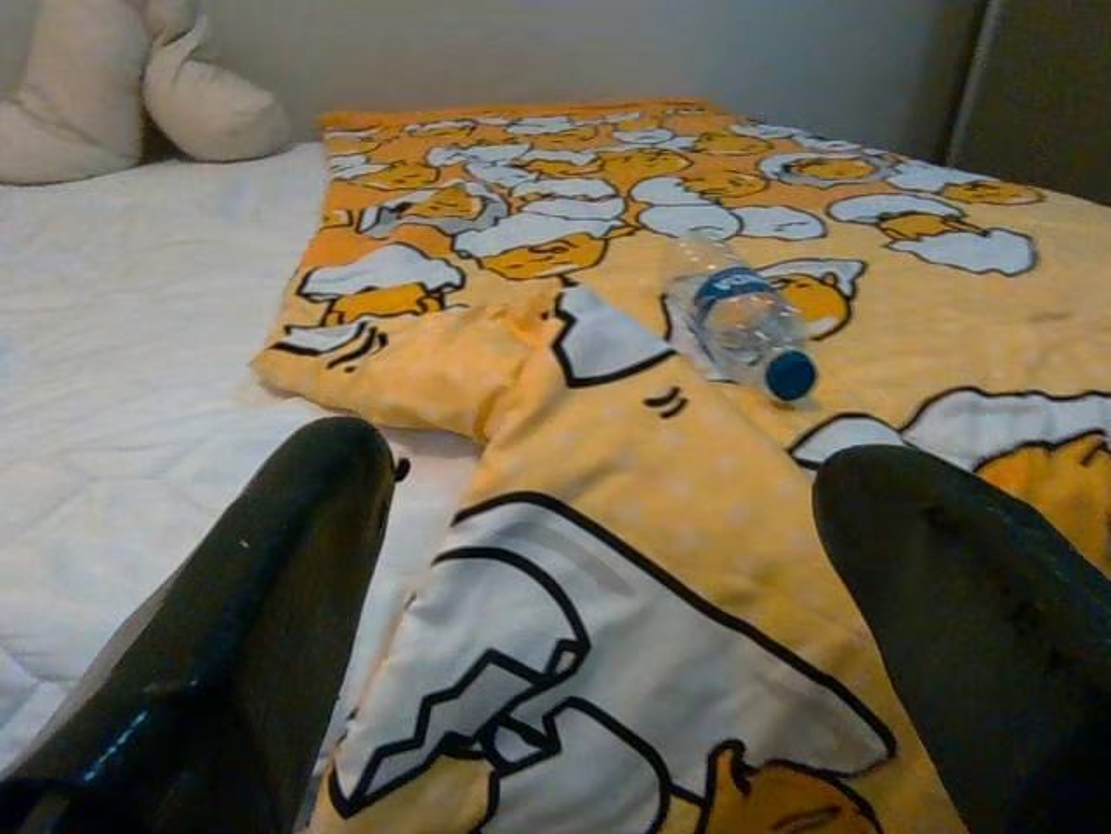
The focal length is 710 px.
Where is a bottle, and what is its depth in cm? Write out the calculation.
Position in the image: (742, 322)
Opposite edges: (706, 353), (773, 286)
Size in the image = √((773 - 706)² + (353 - 286)²) = 95 px
Physical size ≈ 6.1 cm
Distance from the camera = focal length × physical size / size in the image = 710 × 6.1 / 95 = 45.6 cm
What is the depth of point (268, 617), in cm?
6.3
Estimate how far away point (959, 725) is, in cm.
7.6
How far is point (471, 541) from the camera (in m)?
0.329
